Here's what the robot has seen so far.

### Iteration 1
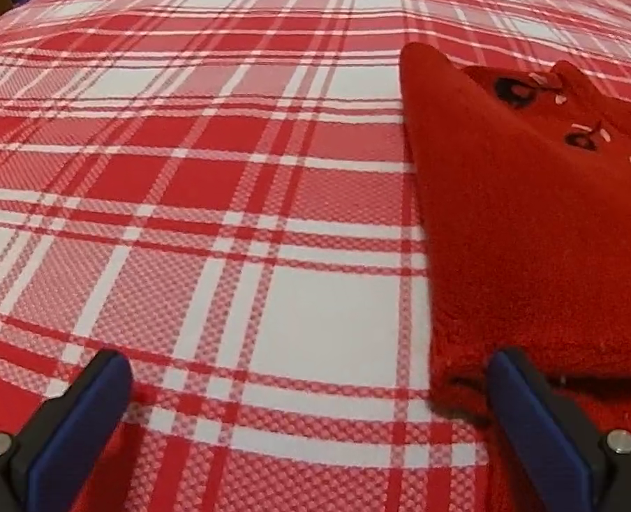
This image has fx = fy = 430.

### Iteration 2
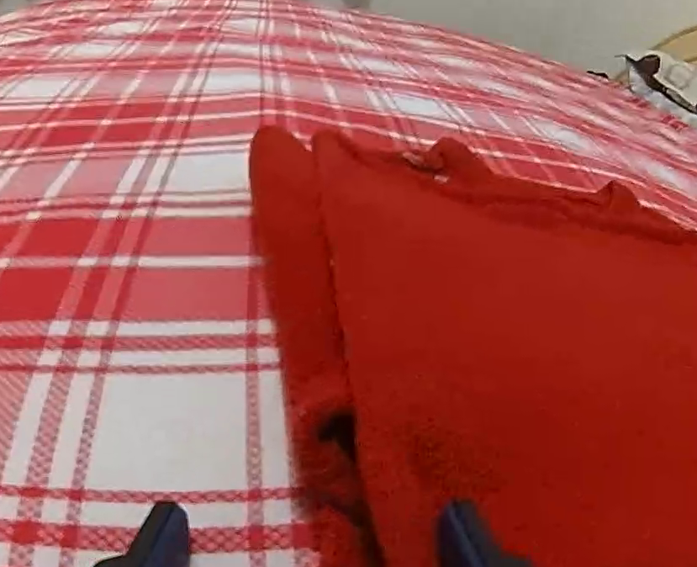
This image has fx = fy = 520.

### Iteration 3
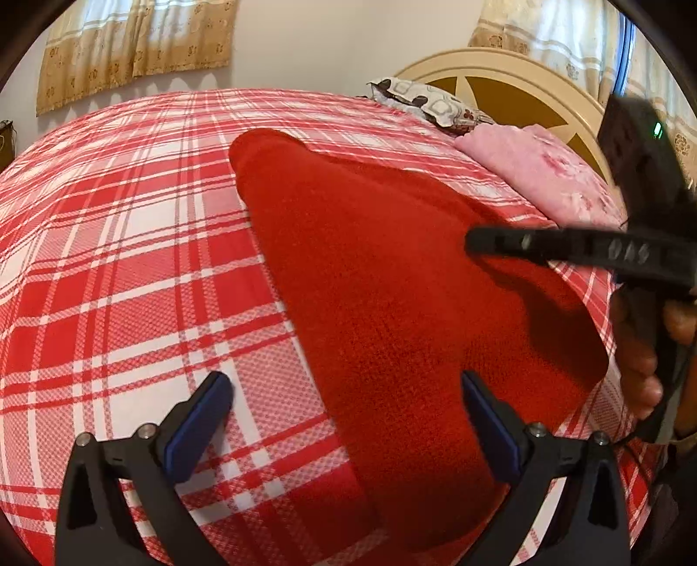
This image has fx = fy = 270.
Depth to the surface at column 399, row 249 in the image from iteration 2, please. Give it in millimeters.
176 mm

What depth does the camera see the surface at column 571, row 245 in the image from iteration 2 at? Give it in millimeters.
251 mm

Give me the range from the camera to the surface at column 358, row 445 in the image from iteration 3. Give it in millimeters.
94 mm

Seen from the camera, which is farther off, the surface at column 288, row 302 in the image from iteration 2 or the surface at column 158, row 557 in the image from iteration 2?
The surface at column 288, row 302 in the image from iteration 2

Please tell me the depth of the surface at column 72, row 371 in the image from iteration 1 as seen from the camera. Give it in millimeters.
118 mm

